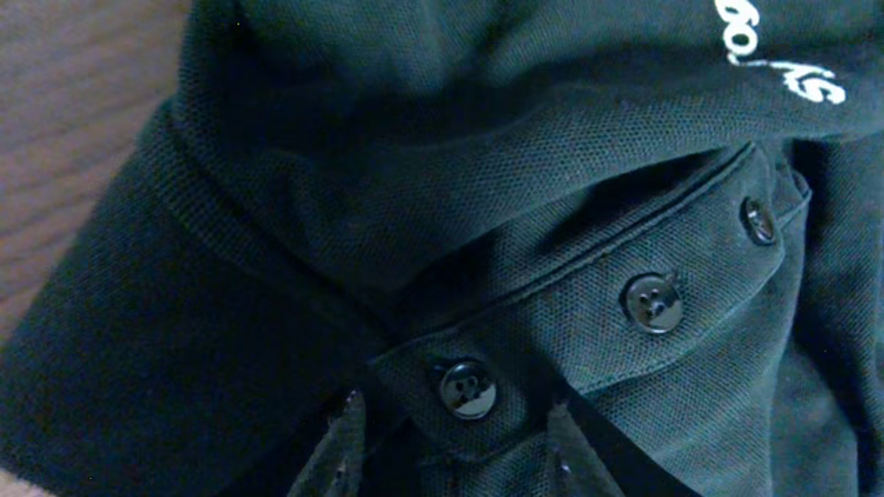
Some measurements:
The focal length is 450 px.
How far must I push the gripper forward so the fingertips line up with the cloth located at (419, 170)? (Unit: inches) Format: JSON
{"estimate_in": 0.4}
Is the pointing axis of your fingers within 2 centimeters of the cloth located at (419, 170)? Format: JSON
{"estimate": false}
